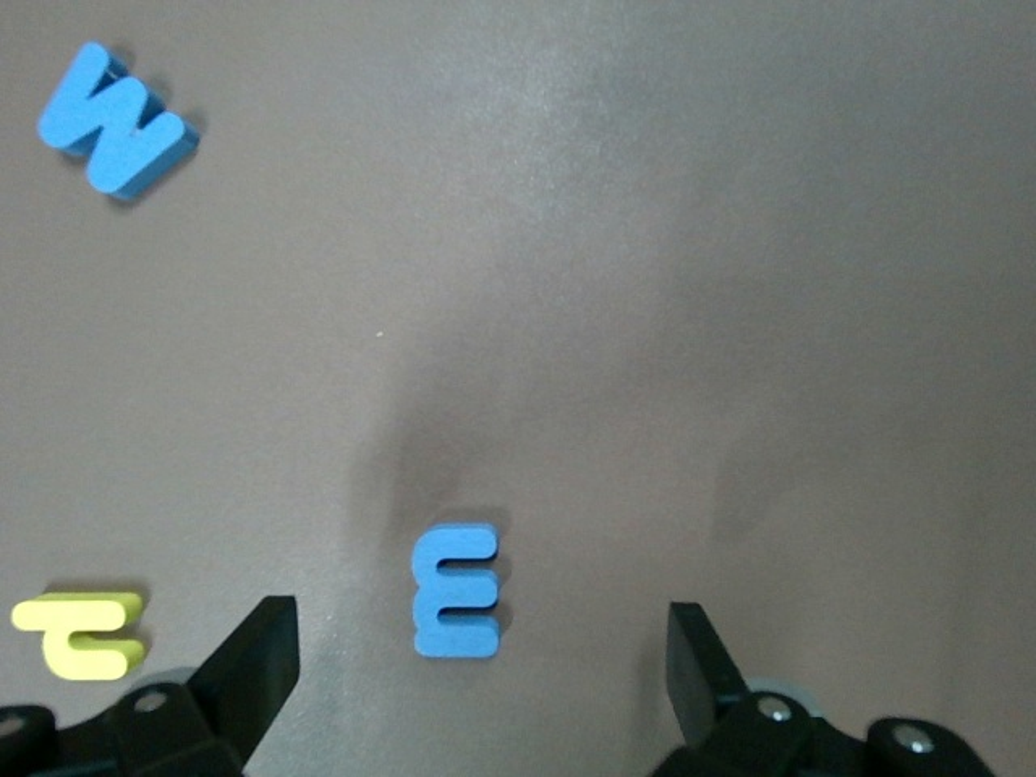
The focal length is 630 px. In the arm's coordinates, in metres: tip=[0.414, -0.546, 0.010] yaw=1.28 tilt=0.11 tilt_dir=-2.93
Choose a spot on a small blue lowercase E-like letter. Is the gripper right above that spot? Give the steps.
Small blue lowercase E-like letter: at (455, 593)
Going straight down, the gripper lands at: (488, 618)
Error right in the image ≈ -0.009 m
Error up in the image ≈ 0.008 m
Image right, in the arm's axes = (cos(yaw), sin(yaw)) = (cos(1.28), sin(1.28)) = (0.287, 0.958)
Image up, in the arm's axes = (-sin(yaw), cos(yaw)) = (-0.958, 0.287)
Move = error right · image right + error up · image up = -0.009 · (0.287, 0.958) + 0.008 · (-0.958, 0.287) = (-0.010, -0.006) m
Goal = tip + move = (0.414, -0.546) + (-0.010, -0.006) = (0.404, -0.552) m
Distance to move = √((-0.010)² + (-0.006)²) = 0.012 m
Lined up (within 0.02 m)? 0.012 < 0.02, so yes
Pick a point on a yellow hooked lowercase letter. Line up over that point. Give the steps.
Yellow hooked lowercase letter: at (83, 632)
Going straight down, the gripper lands at: (488, 618)
Error right in the image ≈ -0.121 m
Error up in the image ≈ -0.006 m
Image right, in the arm's axes = (cos(yaw), sin(yaw)) = (cos(1.28), sin(1.28)) = (0.287, 0.958)
Image up, in the arm's axes = (-sin(yaw), cos(yaw)) = (-0.958, 0.287)
Move = error right · image right + error up · image up = -0.121 · (0.287, 0.958) + (-0.006) · (-0.958, 0.287) = (-0.029, -0.118) m
Goal = tip + move = (0.414, -0.546) + (-0.029, -0.118) = (0.385, -0.664) m
Distance to move = √((-0.029)² + (-0.118)²) = 0.122 m
Already lined up (within 0.02 m)? 0.122 ≥ 0.02, so no
